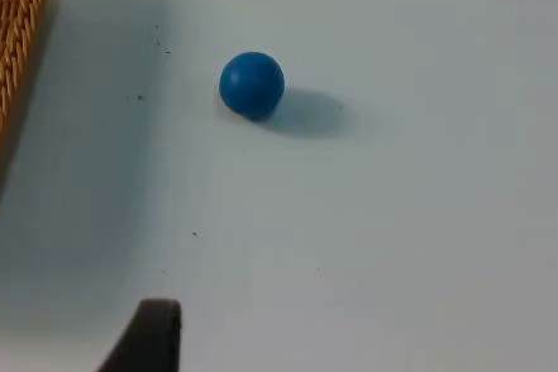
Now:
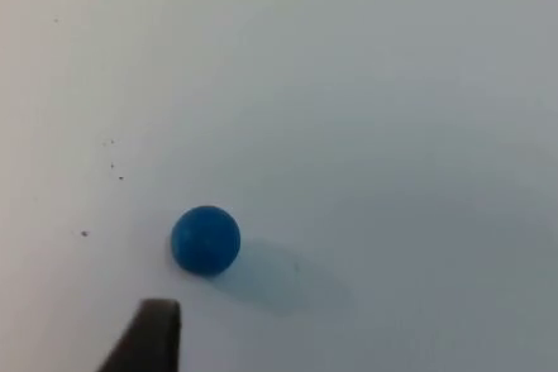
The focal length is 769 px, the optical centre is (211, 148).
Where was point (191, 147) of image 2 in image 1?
[228, 23]
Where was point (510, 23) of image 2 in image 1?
out of view
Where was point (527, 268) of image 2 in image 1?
out of view
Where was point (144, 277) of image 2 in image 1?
[199, 125]
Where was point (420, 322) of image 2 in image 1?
[462, 137]
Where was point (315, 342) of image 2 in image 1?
[364, 161]
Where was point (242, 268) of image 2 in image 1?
[287, 108]
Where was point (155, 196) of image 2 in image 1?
[200, 63]
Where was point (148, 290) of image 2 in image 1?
[204, 135]
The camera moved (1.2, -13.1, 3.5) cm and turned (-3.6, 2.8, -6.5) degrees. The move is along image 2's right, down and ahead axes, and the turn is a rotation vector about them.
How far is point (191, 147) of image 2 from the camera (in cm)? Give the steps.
Match in image 1: (228, 23)
Lens distortion: small
Corrected for the turn = (228, 23) rotated by (3.6, -2.8, 6.5) degrees = (207, -26)
Parallax in y = -26 - 147 = -173 px
Pixels from centre = -26 - 148 = -174 px
Depth = (focal length * move down - pixels from centre * move ahead) / parallax = (769 * (-13.1) - (-174) * 3.5) / (-173) = (-10073.9 - (-609)) / (-173) = -9464.9 / (-173) = 54.7 cm
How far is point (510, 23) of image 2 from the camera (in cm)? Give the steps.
Match in image 1: out of view, so can't triangulate
Estimated depth ~ 66.4 cm
